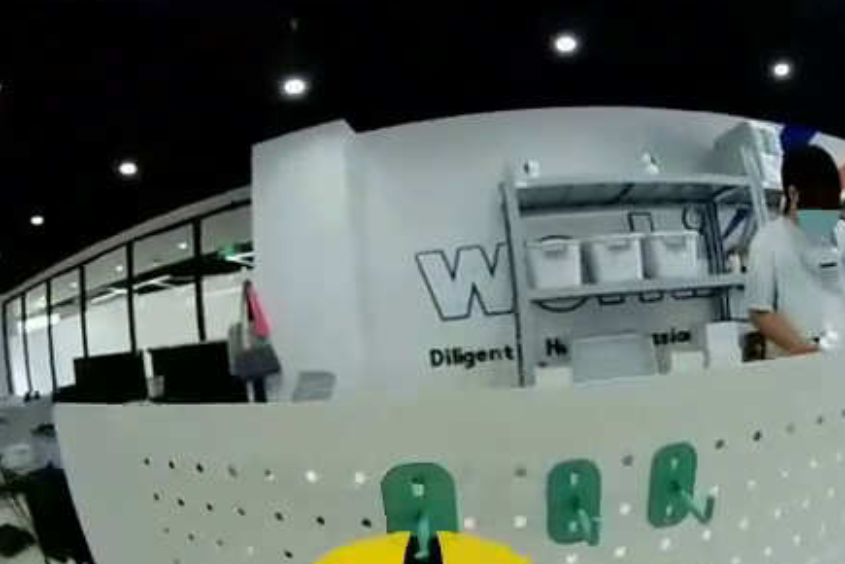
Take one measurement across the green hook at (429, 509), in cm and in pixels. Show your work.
Physical size ≈ 2.4 cm
Opposite edges: (384, 515), (456, 506)
Size in the image = √((456 − 384)² + (515 − 506)²) = 73 px
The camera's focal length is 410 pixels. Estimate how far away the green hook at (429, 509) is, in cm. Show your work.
Depth = focal length × physical size ÷ size in the image = 410 × 2.4 ÷ 73 = 13.5 cm
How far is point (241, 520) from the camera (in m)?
0.207
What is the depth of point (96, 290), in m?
3.736
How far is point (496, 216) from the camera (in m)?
2.522
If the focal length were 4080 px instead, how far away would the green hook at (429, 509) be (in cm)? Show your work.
Depth = focal length × physical size ÷ size in the image = 4080 × 2.4 ÷ 73 = 134.1 cm
